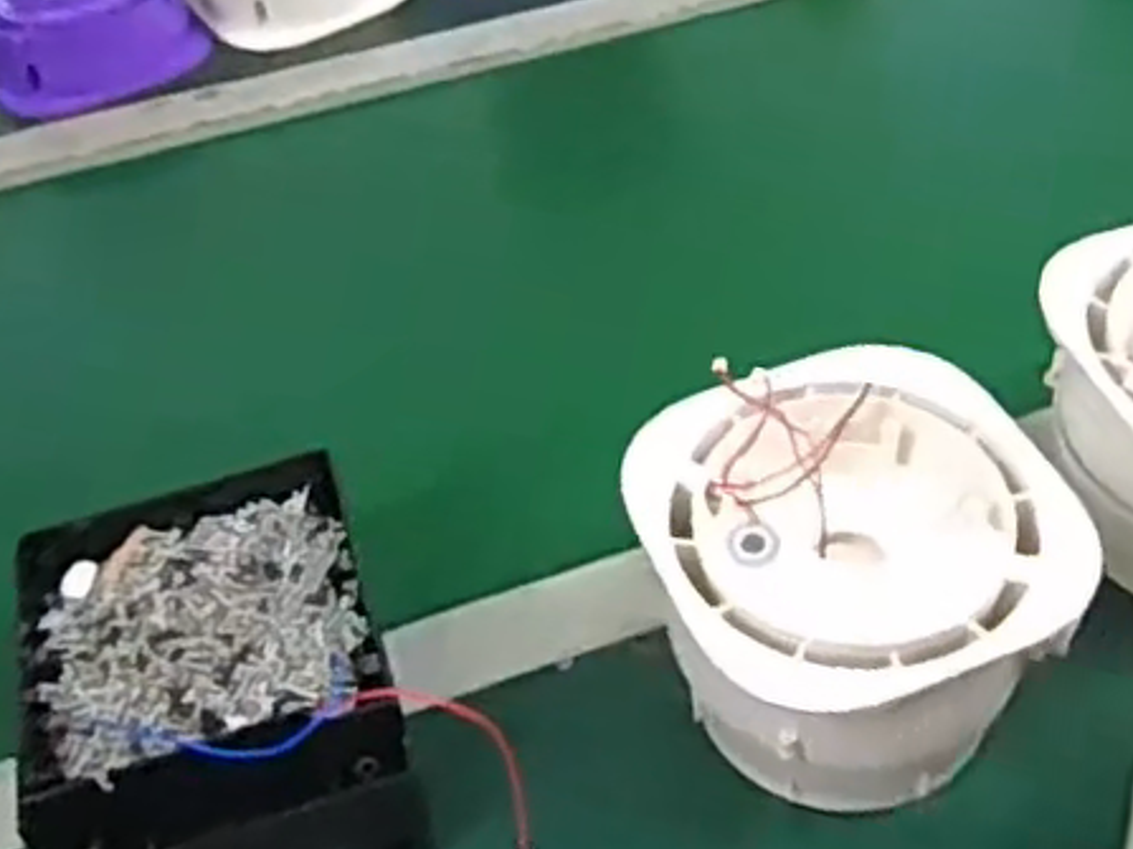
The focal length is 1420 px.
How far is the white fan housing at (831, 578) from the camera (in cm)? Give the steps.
Edges: (640, 545), (1101, 545)
Real span ≈ 16.5 cm
Span in the image = 1101 − 640 = 461 px
Distance = focal length × real span ÷ span in the image = 1420 × 16.5 ÷ 461 = 50.8 cm
